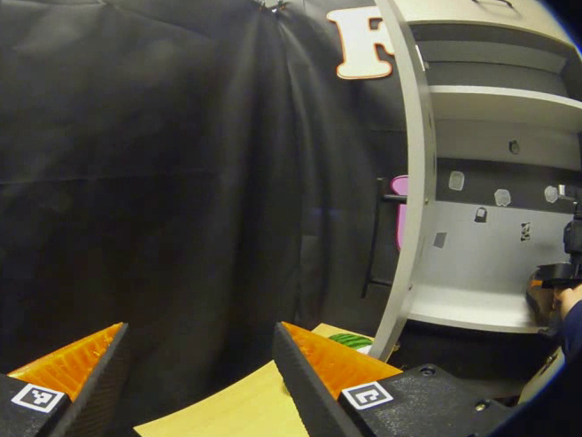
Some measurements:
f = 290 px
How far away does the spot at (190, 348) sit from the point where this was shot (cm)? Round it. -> approx. 58 cm
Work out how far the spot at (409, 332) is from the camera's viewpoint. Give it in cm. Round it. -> approx. 57 cm
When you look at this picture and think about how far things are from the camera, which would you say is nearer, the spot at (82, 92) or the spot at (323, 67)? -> the spot at (82, 92)
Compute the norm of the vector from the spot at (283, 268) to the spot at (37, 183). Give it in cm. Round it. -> approx. 71 cm
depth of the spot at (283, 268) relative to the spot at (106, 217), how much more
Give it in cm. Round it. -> approx. 47 cm
